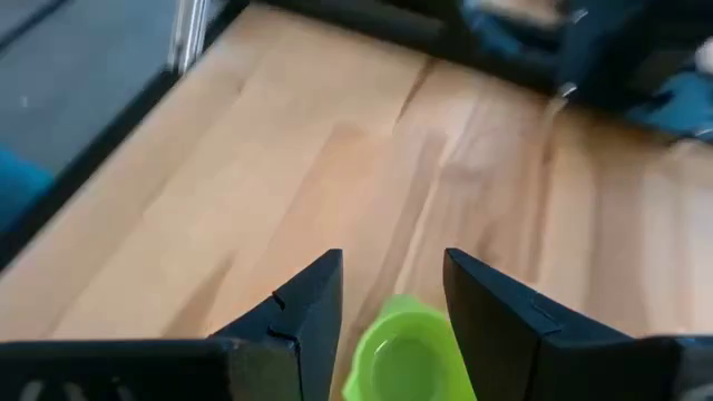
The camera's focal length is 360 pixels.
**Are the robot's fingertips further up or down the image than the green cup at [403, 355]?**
Up.

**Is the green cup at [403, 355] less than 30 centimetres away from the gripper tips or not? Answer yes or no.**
Yes.

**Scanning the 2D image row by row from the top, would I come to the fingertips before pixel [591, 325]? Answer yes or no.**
Yes.

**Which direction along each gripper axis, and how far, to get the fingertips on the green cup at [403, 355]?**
1.2 centimetres to the right; 10.3 centimetres down; 7.1 centimetres forward.

